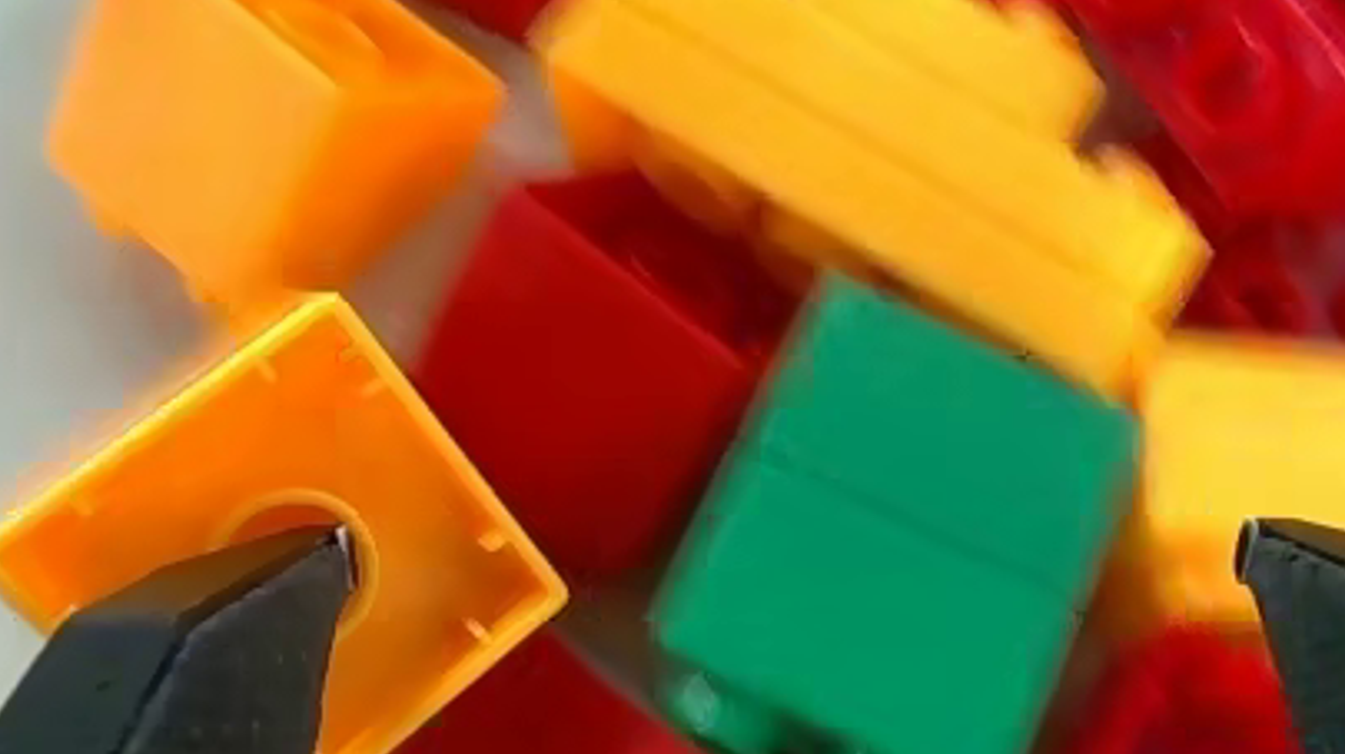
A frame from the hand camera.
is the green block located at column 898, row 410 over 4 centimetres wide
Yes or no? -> no
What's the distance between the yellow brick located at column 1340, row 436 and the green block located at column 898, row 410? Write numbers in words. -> four centimetres
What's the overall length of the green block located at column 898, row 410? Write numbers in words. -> three centimetres
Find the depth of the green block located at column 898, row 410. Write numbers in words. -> eleven centimetres
